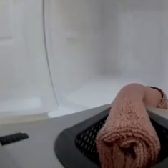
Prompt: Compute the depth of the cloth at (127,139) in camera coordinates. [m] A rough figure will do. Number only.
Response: 0.06

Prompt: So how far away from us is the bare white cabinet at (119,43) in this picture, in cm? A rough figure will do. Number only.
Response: 29

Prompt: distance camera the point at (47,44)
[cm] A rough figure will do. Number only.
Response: 23

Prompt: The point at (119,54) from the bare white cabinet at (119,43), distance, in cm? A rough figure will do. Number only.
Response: 4

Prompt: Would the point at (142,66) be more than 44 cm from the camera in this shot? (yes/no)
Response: No.

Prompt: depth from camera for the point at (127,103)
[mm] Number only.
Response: 82

